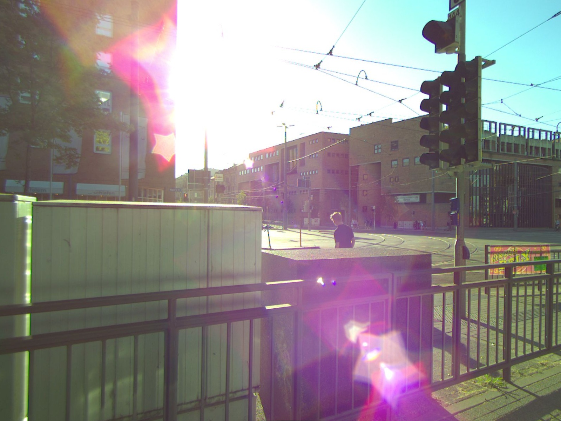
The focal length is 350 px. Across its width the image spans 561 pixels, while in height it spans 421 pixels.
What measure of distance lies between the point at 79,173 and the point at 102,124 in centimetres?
1406

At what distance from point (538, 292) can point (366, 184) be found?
68.2 metres

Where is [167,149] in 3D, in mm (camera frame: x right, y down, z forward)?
(-8998, -4633, 27685)

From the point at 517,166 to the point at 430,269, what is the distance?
2695 inches

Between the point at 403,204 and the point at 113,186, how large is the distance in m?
54.3

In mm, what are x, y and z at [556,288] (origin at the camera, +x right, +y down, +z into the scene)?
(5857, 1599, 7161)

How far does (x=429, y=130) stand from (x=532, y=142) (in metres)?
83.7

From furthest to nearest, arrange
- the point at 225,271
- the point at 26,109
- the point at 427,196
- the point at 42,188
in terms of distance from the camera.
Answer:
the point at 427,196, the point at 42,188, the point at 26,109, the point at 225,271

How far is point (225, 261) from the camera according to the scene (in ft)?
38.5

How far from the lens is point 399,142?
66.9 meters

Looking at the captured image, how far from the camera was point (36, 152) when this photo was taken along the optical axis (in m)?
23.7

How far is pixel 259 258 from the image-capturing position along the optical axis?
12834 millimetres

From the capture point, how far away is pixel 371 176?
7303 centimetres

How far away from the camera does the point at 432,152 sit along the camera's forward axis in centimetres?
505

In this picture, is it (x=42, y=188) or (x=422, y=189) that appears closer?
(x=42, y=188)

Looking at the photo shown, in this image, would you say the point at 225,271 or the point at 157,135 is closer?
the point at 225,271

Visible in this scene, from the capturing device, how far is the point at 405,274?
942 cm

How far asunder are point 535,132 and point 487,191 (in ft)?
68.9

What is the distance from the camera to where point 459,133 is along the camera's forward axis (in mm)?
4630

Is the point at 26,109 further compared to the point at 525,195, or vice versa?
the point at 525,195

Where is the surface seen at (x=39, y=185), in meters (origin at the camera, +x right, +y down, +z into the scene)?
(-16.07, -1.58, 23.44)

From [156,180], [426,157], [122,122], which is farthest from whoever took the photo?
[156,180]

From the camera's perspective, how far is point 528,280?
27.7 feet
